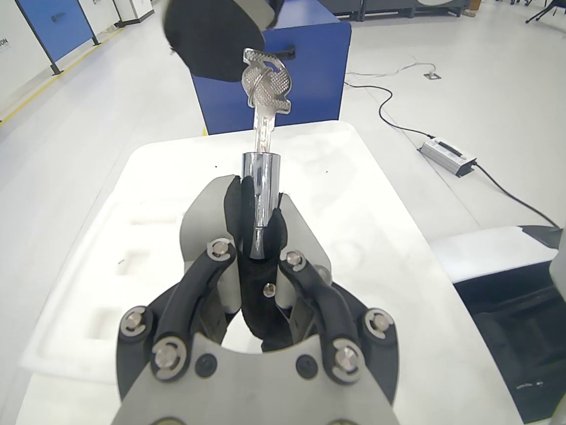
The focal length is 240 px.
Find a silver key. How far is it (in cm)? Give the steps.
Position in the image: (267, 87)
Endpoints: (248, 100), (288, 100)
Size in pixels = 288 − 248 = 40 px
Real size ≈ 2.1 cm
Distance = focal length × real size ÷ size in pixels = 240 × 2.1 ÷ 40 = 12.6 cm
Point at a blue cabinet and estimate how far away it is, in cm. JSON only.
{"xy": [312, 63], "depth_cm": 59.0}
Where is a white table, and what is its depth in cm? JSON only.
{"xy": [376, 211], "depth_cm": 42.4}
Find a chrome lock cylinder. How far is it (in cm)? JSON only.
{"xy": [261, 180], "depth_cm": 11.3}
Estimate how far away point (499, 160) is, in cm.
131.7
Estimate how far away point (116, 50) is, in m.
3.794
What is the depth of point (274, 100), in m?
0.123
